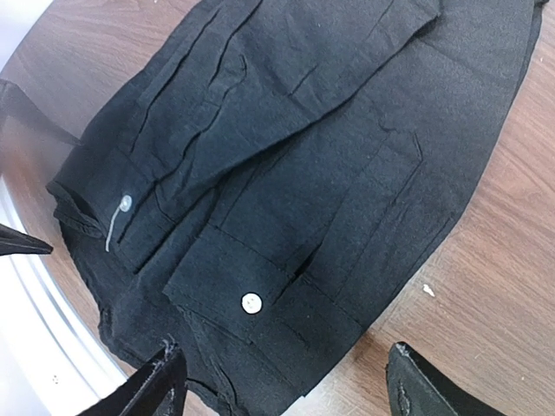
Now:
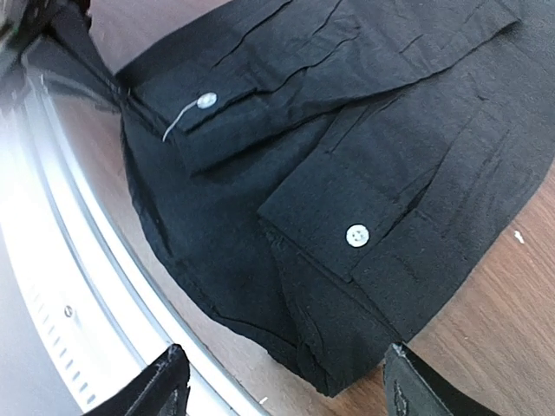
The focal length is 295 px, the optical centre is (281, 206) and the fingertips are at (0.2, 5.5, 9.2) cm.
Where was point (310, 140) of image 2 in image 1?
[202, 218]
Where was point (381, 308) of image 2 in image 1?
[279, 367]
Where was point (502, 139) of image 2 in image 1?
[411, 174]
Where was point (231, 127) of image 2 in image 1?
[142, 231]
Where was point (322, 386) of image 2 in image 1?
out of view
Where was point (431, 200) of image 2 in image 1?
[321, 263]
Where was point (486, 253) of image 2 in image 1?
[387, 311]
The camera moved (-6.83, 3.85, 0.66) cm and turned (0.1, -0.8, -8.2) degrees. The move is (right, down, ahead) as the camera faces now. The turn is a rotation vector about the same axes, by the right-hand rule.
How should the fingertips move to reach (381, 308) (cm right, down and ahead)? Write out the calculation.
In image 1: (279, 367)
Lens distortion: too large to triangulate
Depth ≈ 13.8 cm
Right of the camera ≈ 5.1 cm
Down from the camera ≈ 5.2 cm
Offset = (right, down, depth) - fingertips = (5.1, 5.2, 13.8) - (0.2, 5.5, 9.2) = (4.9, -0.3, 4.6) cm
Between the fingers? no
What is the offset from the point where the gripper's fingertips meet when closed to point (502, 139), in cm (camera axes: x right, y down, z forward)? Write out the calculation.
In image 1: (411, 174)
Lens distortion: too large to triangulate
Depth ≈ 15.5 cm
Right of the camera ≈ 14.8 cm
Down from the camera ≈ -4.5 cm
Offset = (right, down, depth) - fingertips = (14.8, -4.5, 15.5) - (0.2, 5.5, 9.2) = (14.6, -10.0, 6.3) cm
Between the fingers? no
